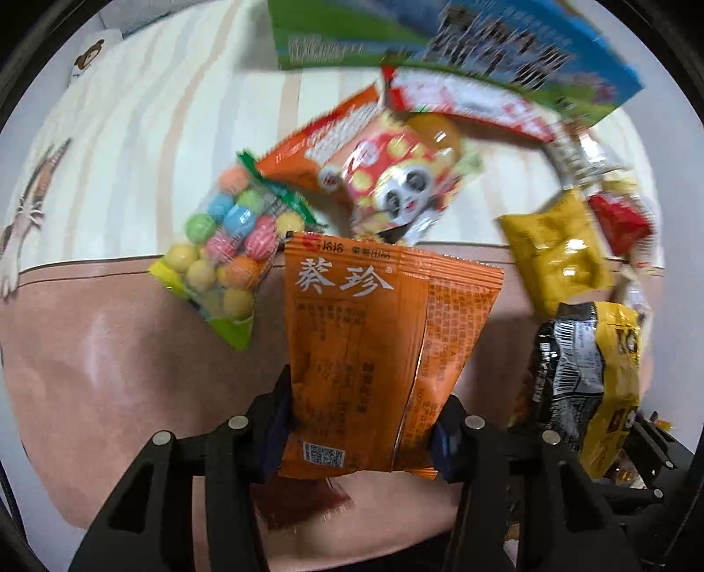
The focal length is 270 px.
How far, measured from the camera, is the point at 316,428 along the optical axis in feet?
0.284

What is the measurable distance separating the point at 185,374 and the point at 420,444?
0.498 feet

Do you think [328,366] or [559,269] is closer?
[328,366]

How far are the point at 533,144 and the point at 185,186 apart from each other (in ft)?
0.952

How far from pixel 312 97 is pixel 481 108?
0.438 ft

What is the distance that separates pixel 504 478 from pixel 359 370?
5.2 centimetres

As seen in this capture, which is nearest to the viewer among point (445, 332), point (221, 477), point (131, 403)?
point (221, 477)

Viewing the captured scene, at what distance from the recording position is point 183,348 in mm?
154

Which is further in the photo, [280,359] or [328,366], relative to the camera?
[280,359]

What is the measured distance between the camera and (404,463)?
0.288ft

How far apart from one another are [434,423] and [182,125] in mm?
259

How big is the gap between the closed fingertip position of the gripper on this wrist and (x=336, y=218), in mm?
94

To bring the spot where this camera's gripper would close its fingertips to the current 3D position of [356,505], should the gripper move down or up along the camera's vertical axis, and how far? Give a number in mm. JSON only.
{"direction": "down", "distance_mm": 115}

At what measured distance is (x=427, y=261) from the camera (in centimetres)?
6.9

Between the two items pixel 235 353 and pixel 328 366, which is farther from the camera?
pixel 235 353

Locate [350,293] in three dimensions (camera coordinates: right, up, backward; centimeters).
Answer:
(0.0, 0.2, -7.2)

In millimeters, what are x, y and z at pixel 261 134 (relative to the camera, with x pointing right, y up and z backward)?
(-63, 118, -157)

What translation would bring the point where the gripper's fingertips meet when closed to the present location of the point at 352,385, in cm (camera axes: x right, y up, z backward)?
(0.1, 0.9, 5.1)

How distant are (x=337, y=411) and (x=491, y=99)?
0.836 feet

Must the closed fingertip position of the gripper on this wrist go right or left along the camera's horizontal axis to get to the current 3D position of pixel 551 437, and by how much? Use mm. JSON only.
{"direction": "right", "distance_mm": 62}

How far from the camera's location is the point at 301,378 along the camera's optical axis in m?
0.082

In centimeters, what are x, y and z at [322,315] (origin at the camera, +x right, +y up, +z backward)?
(-0.8, -0.4, -7.5)

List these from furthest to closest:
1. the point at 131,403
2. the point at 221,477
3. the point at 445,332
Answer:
the point at 131,403 > the point at 445,332 > the point at 221,477

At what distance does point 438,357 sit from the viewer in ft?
0.244

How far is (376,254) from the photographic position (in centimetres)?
6.9

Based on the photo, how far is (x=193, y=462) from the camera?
0.059 m

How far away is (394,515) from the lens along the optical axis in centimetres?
16.0
